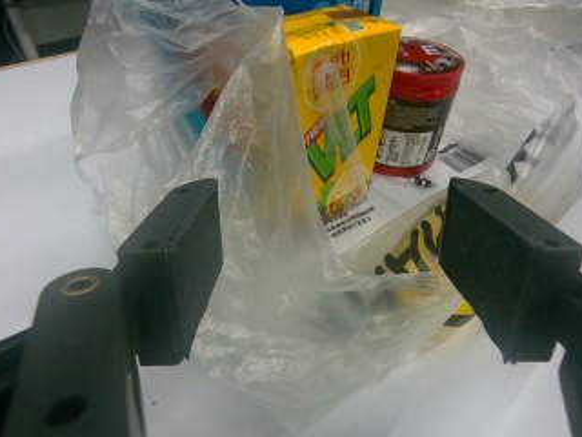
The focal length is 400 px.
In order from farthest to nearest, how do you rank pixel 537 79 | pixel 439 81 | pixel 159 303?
pixel 537 79 > pixel 439 81 > pixel 159 303

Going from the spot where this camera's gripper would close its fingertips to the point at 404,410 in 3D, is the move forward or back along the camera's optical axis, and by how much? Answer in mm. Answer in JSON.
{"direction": "forward", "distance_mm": 51}

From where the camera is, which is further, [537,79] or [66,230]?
[537,79]

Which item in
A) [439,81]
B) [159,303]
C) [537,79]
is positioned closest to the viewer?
[159,303]

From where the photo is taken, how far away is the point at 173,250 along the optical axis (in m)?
0.07

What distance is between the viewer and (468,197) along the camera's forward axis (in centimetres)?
9.5

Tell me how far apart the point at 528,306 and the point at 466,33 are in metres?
0.29

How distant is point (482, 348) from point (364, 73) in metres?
0.14

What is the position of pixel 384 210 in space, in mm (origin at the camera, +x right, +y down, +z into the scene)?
(60, -5, 250)

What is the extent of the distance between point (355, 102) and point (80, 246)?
0.17m

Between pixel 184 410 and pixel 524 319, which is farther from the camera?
pixel 184 410

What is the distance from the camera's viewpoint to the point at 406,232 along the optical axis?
177 mm

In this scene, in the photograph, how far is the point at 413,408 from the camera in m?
0.16

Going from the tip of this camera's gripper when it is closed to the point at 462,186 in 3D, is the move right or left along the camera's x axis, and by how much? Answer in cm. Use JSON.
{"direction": "right", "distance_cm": 3.0}

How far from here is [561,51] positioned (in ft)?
0.89

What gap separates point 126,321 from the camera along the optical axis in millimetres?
66

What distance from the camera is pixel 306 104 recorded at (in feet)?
0.57

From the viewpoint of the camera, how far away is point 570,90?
26.9 centimetres

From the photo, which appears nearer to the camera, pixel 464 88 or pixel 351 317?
pixel 351 317

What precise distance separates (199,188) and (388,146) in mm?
183

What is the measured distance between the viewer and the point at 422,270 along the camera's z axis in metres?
0.17

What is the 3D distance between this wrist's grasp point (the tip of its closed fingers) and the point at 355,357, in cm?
6.6

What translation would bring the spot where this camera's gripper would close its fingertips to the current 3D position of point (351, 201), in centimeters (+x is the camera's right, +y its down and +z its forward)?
(2.3, -1.7, 13.2)

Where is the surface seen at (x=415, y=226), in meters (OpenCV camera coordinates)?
(0.058, 0.004, 0.180)

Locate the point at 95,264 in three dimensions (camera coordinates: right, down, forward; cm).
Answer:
(-10.4, 2.5, 21.3)

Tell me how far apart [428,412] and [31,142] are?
0.31m
